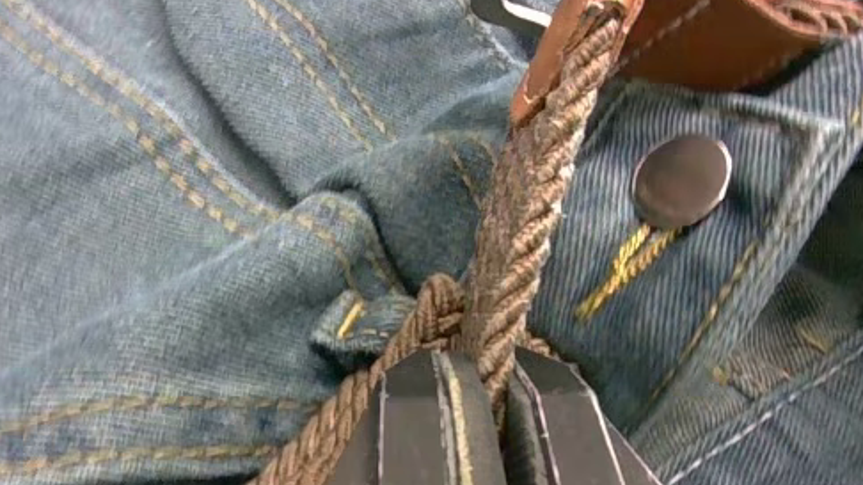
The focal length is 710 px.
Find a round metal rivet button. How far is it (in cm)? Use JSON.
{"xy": [684, 174], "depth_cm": 10.4}
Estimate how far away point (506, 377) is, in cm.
8.1
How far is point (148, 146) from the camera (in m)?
0.131
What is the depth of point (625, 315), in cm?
10.4
